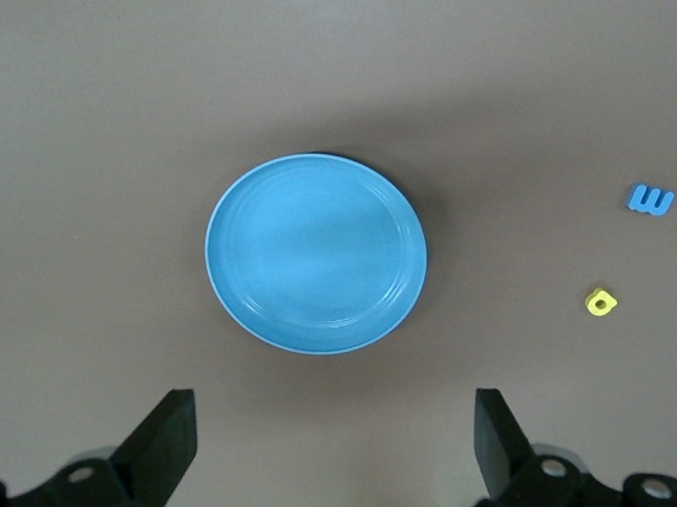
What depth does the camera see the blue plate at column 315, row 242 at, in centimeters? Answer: Looks like 43.6 cm.
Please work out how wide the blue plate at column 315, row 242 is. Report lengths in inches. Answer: I'd estimate 7.7 in.
